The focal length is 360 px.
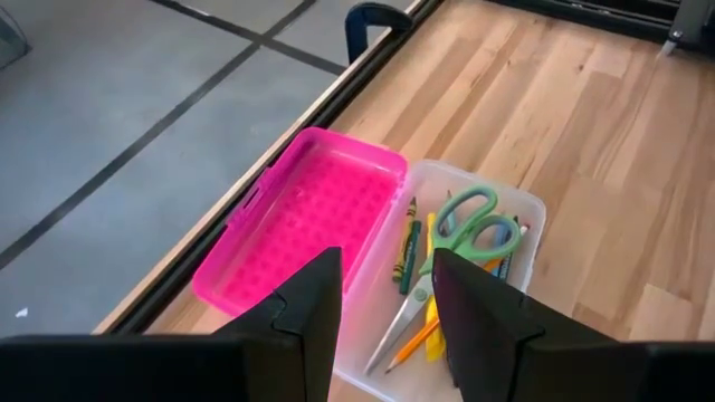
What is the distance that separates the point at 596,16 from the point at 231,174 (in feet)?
4.641

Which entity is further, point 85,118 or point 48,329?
point 85,118

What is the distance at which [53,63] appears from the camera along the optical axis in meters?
2.222

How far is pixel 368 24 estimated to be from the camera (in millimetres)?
531

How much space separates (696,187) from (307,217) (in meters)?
0.402

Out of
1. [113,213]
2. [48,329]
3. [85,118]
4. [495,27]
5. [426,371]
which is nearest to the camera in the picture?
[426,371]

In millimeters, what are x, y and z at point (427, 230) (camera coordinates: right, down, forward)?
(68, 26, 366)

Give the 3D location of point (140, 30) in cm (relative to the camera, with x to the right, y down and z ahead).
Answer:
(-143.0, -113.1, 232.6)

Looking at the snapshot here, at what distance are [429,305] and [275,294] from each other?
10.86 inches

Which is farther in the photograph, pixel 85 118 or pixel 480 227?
pixel 85 118

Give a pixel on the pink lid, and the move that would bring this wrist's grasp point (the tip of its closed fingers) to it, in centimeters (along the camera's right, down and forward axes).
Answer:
[302,212], offset (-7.3, -1.0, 28.4)

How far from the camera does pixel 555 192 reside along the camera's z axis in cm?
37.9

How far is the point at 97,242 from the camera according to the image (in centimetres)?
147.5

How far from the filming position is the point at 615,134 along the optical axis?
410 mm

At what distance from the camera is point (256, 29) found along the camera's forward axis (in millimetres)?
2200

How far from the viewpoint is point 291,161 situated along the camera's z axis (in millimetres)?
413

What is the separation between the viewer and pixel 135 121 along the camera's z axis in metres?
1.858

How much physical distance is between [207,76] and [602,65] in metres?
1.996

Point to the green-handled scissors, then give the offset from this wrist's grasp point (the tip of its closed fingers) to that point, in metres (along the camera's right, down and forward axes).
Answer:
(464, 228), offset (0.084, 0.002, 0.217)
